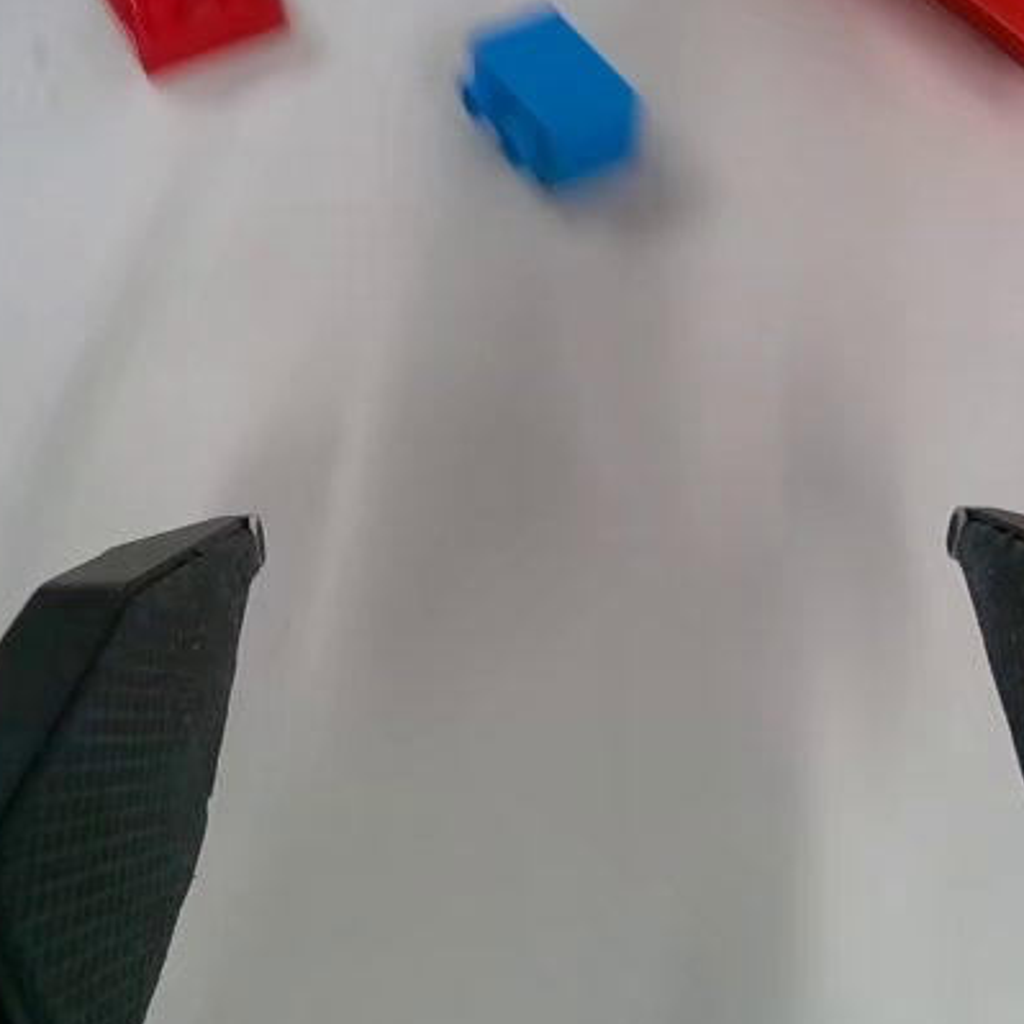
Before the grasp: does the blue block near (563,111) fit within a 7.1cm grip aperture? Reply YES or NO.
YES.
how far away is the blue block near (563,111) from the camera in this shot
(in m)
~0.191m.
